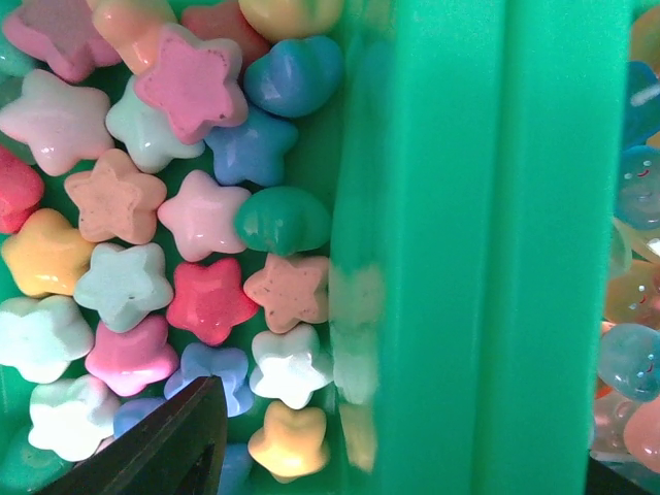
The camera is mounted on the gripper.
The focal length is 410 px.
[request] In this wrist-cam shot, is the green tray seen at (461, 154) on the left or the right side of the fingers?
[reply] right
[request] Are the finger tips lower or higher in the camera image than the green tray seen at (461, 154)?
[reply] lower
